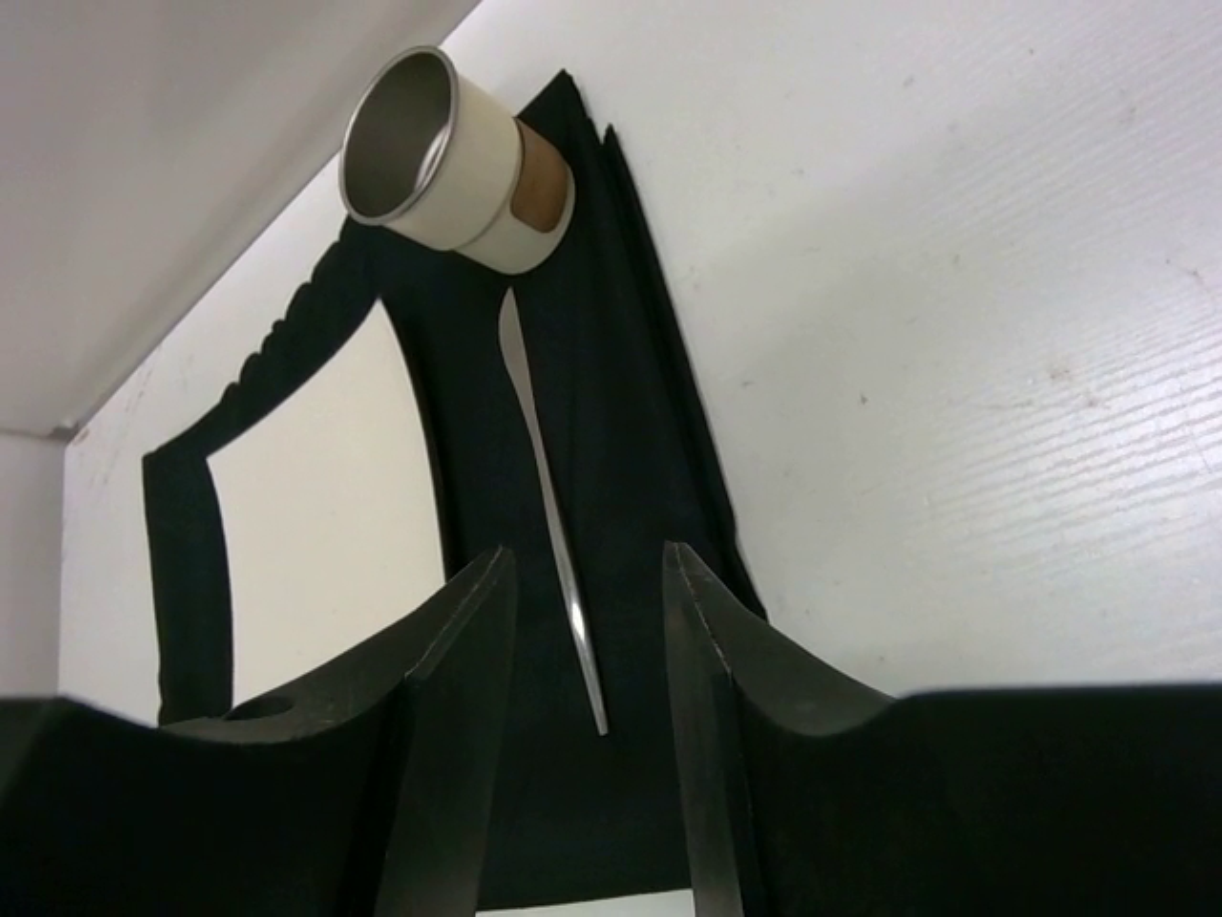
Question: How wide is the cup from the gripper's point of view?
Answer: That'd be about 6.8 centimetres.

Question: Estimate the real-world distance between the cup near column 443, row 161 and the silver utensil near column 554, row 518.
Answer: The distance is about 15.2 centimetres.

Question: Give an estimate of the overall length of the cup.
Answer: Best guess, 10.3 centimetres.

